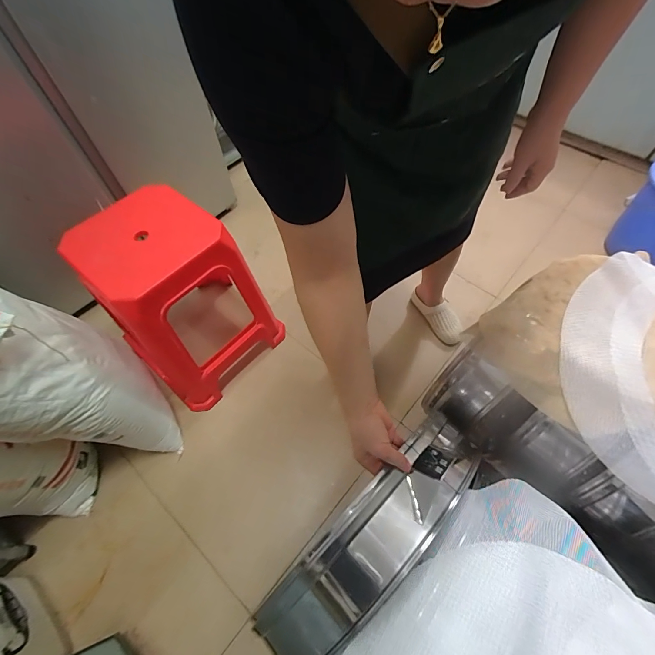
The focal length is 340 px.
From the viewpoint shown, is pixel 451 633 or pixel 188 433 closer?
pixel 451 633

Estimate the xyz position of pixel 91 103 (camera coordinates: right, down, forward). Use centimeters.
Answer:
(-60.4, -57.4, 87.3)

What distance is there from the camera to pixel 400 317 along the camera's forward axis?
4.000ft

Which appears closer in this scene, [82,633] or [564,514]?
[564,514]

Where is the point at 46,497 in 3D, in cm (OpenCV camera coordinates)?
(-65.6, 39.7, 79.6)

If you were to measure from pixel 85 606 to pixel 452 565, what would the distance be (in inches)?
35.48

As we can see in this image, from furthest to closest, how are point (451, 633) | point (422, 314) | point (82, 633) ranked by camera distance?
point (422, 314)
point (82, 633)
point (451, 633)

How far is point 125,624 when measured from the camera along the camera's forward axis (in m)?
0.779

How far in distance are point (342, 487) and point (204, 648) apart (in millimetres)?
455

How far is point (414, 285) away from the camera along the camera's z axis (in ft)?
4.069

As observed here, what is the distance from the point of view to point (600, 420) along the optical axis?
556 millimetres

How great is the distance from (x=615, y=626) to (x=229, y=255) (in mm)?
873

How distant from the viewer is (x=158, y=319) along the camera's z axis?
2.414ft

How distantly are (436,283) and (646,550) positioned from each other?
2.409ft

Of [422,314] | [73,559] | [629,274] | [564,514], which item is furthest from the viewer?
[422,314]

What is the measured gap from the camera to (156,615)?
782mm

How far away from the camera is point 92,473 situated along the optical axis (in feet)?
3.012

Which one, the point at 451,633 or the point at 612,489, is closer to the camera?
the point at 451,633

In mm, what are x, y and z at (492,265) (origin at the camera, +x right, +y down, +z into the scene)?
(677, -252, 1394)

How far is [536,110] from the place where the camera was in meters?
0.473

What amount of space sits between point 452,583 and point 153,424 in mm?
787

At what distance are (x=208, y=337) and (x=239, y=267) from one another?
0.470m

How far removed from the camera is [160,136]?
110.8cm
